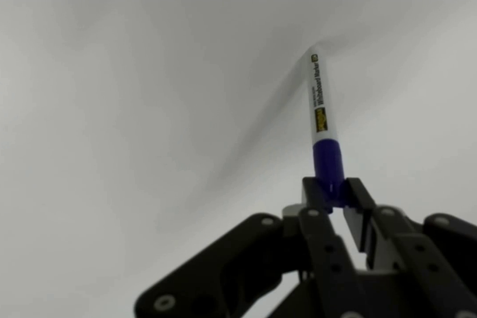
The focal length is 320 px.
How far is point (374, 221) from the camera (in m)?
0.12
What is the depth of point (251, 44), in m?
0.23
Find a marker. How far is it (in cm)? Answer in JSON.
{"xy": [327, 155], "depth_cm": 17.8}
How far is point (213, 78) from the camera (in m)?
0.24
